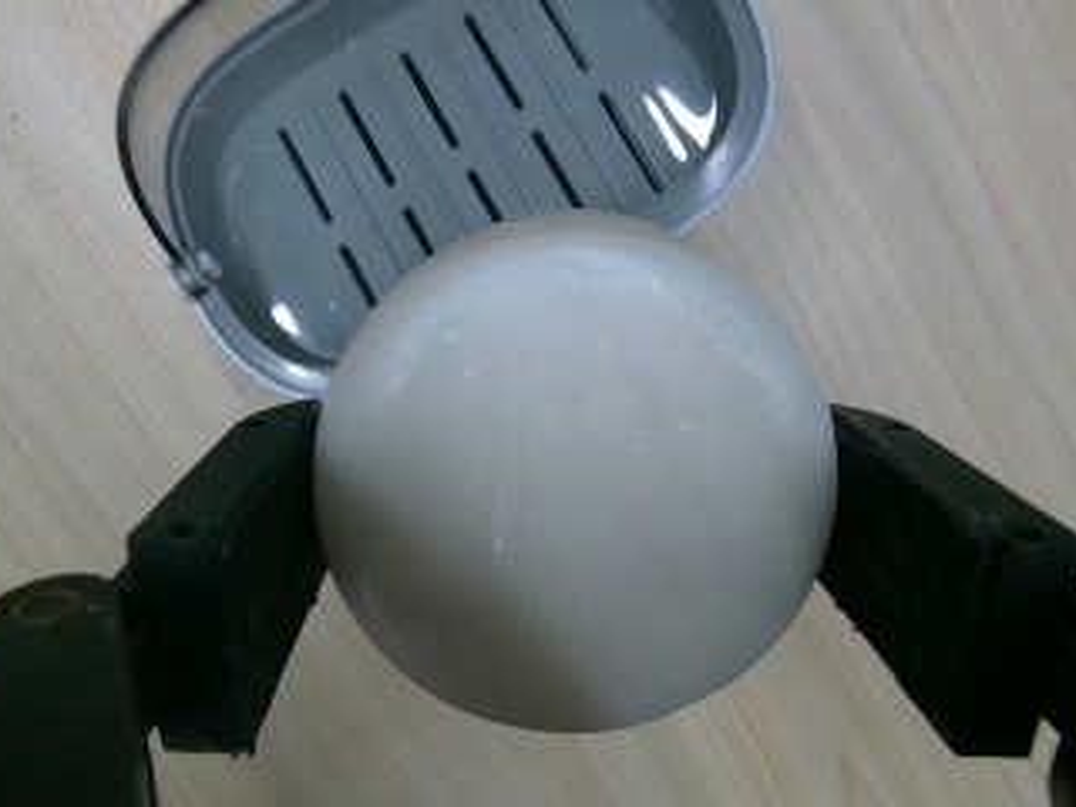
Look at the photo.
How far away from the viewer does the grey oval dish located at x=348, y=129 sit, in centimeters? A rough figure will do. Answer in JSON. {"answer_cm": 18}
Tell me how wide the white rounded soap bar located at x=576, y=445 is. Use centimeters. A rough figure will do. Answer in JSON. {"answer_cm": 6}
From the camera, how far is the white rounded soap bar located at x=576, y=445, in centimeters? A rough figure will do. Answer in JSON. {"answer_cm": 7}
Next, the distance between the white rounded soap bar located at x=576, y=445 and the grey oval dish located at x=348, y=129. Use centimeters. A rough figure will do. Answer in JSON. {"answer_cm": 14}
